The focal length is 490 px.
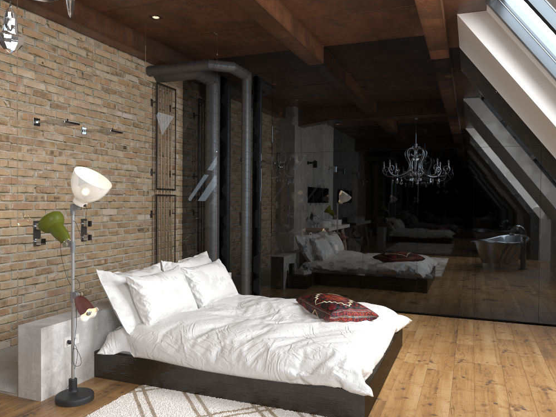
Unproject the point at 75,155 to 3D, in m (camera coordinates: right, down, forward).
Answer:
(-1.58, -0.41, 3.83)

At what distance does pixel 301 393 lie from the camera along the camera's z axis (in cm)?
315

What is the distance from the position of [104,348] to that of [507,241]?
4.43 m

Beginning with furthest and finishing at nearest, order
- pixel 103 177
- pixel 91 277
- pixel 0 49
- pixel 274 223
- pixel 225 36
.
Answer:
pixel 274 223 → pixel 225 36 → pixel 0 49 → pixel 91 277 → pixel 103 177

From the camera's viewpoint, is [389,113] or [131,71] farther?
[389,113]

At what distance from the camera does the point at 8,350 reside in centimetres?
441

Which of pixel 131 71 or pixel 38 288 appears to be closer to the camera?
pixel 38 288

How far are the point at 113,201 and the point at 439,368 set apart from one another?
3.07 meters

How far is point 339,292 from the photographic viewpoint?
6.36 metres

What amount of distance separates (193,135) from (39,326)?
275 centimetres

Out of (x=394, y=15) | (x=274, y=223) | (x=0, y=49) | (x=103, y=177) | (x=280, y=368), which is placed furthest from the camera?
(x=274, y=223)

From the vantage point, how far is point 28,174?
3.43 m

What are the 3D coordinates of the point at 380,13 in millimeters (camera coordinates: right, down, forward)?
(1087, -2074, 5251)

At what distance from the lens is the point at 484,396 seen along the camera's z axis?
346 centimetres

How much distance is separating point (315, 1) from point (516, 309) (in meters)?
4.03

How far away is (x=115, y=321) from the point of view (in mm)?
3990

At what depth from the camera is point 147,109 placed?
468 cm

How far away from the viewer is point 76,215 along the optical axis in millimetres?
3852

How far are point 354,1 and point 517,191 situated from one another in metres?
2.79

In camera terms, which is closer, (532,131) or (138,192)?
(138,192)

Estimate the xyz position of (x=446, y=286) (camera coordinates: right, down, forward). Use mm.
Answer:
(2005, 927, 5875)

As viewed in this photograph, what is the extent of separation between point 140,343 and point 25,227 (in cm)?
115

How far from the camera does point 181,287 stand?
419 centimetres
